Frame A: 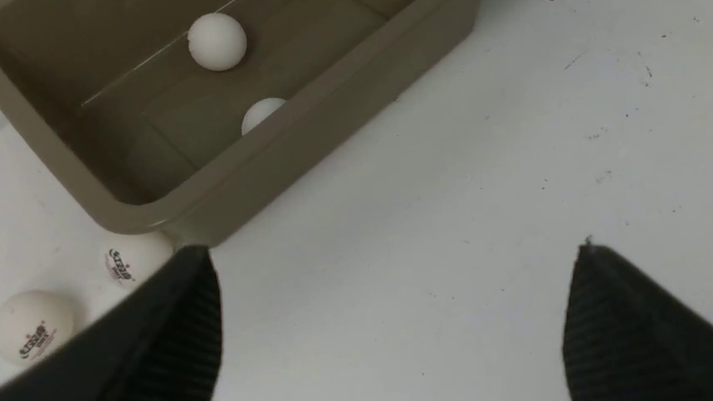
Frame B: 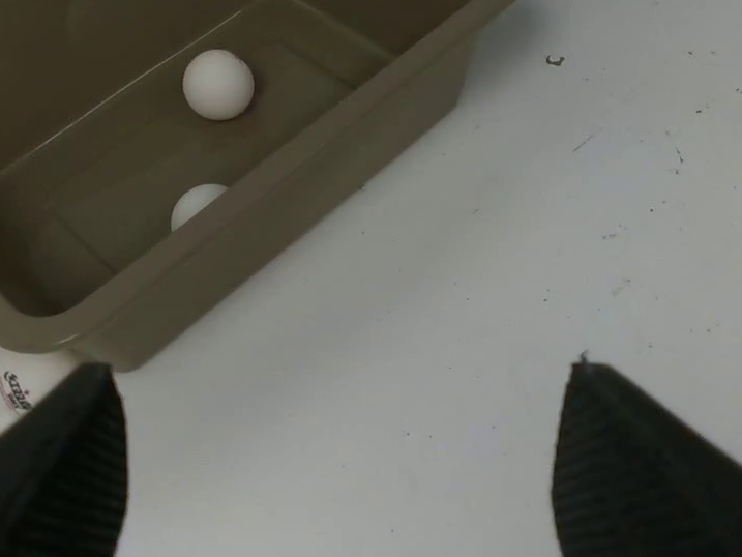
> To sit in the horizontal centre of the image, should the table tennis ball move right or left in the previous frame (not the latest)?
Right.
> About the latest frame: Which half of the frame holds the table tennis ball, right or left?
Left.
